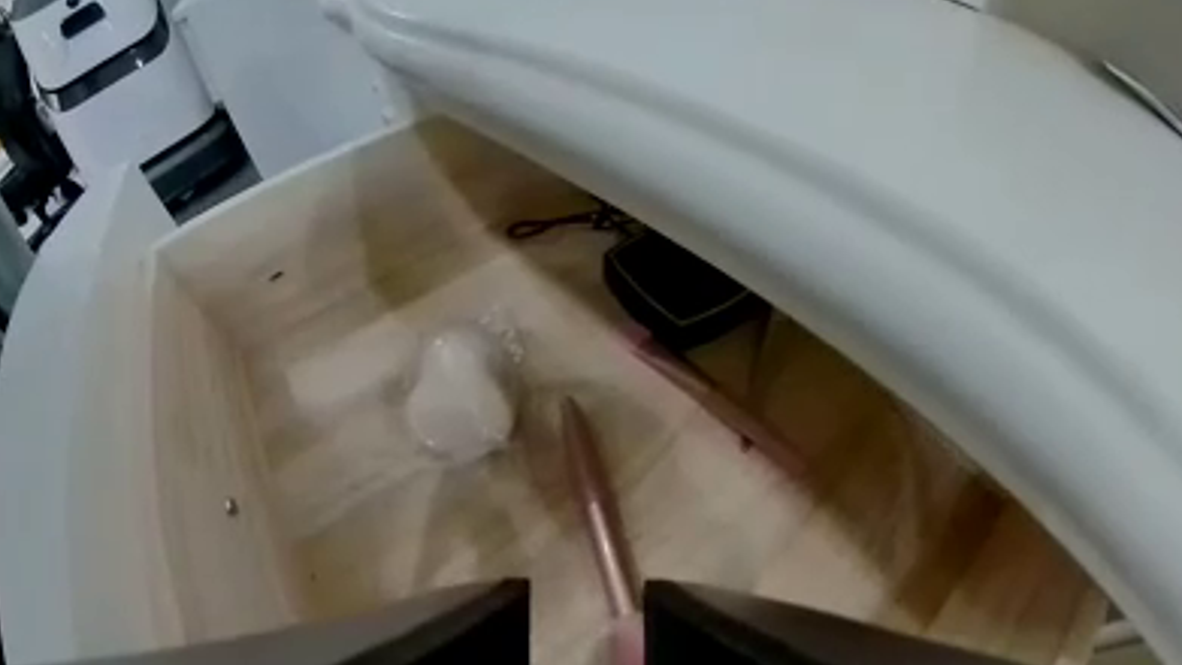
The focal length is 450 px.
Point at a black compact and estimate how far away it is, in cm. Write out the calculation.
Position in the image: (675, 288)
Edges: (606, 252), (729, 334)
Size in the image = √((729 − 606)² + (334 − 252)²) = 148 px
Real size ≈ 7.4 cm
Depth = focal length × real size ÷ size in the image = 450 × 7.4 ÷ 148 = 22.5 cm
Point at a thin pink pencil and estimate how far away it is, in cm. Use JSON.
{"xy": [724, 412], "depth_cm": 19.6}
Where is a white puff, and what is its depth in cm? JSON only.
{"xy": [454, 385], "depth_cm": 18.3}
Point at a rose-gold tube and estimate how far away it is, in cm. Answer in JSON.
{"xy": [597, 515], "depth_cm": 16.8}
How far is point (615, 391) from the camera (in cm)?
20.4
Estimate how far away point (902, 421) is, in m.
0.18
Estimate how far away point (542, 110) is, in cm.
9.0
